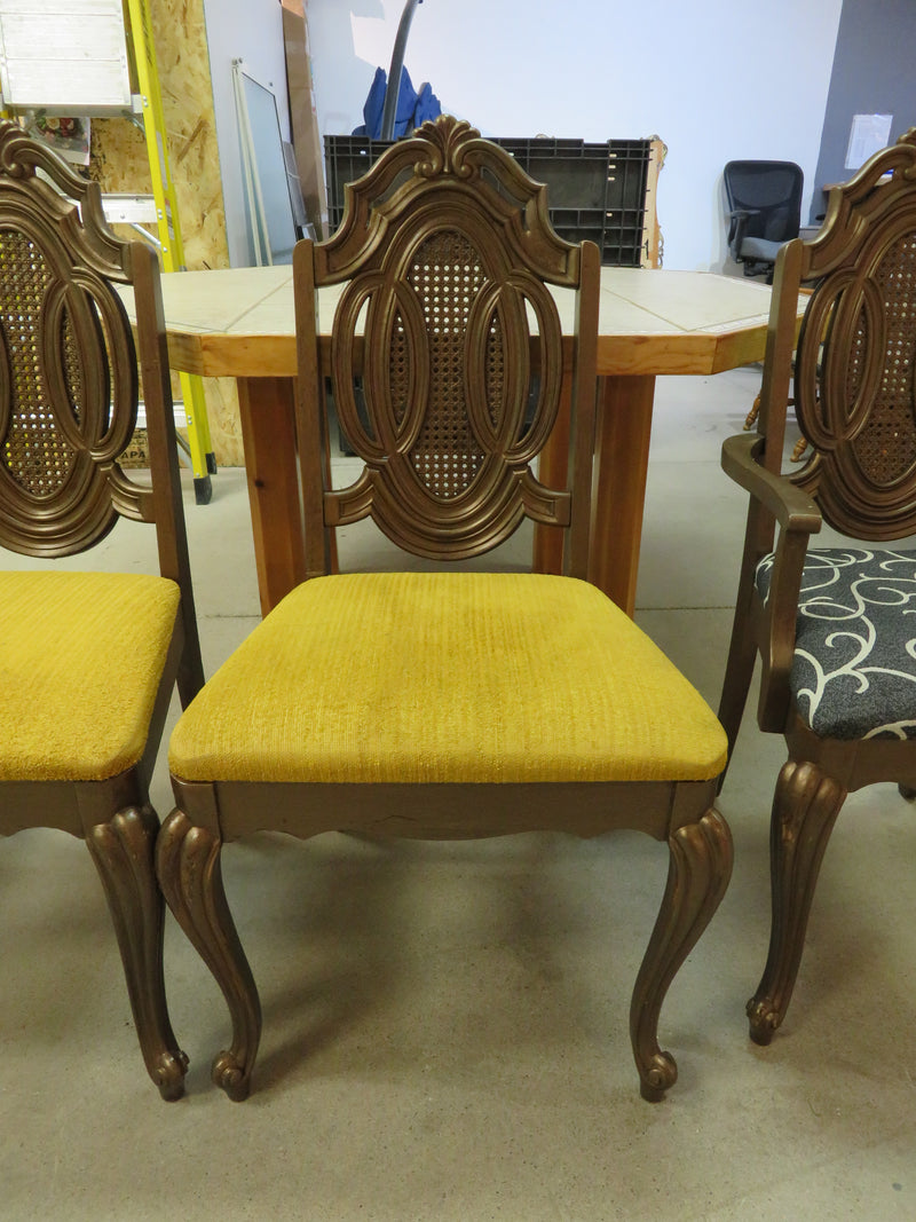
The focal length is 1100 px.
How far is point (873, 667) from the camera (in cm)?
121.5
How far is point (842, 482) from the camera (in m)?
1.498
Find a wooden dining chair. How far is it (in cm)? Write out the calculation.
Pixel: (436, 637)
Edge pixels: (238, 1098), (443, 116)
Span in the image = sqrt((443 - 238)^2 + (1098 - 116)^2) = 1003 px
Physical span ≈ 114.4 cm
Distance from the camera = focal length * physical span / span in the image = 1100 * 114.4 / 1003 = 125.5 cm
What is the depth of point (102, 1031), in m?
1.354
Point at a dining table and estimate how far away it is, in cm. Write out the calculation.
Pixel: (626, 393)
Edge pixels: (178, 368), (758, 359)
Span in the image = sqrt((758 - 178)^2 + (368 - 359)^2) = 580 px
Physical span ≈ 96.7 cm
Distance from the camera = focal length * physical span / span in the image = 1100 * 96.7 / 580 = 183.4 cm
